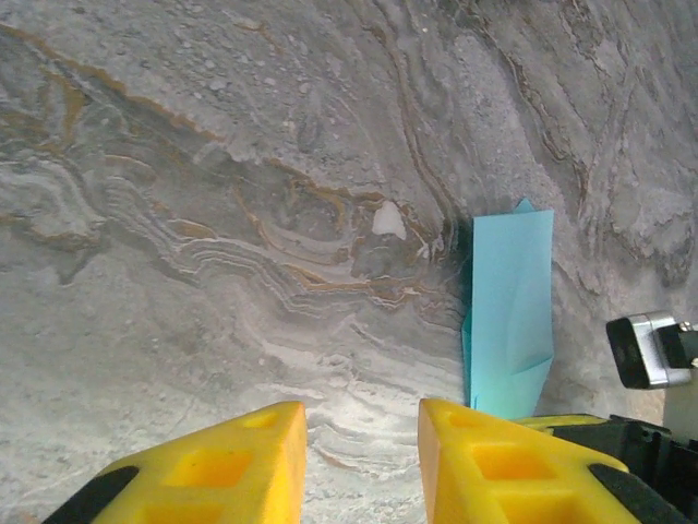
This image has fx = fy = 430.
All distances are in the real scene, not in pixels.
The vector from the spot at (103,81) to the spot at (51,469) has a length of twelve centimetres.
The estimated depth of the spot at (89,25) from the camera is fourteen centimetres.
Between the spot at (51,469) and the spot at (324,499), the one lying at greater depth is the spot at (324,499).
The spot at (268,97) sits seventeen centimetres from the camera.
Of the spot at (249,333) and the spot at (103,81), the camera is farther from the spot at (249,333).
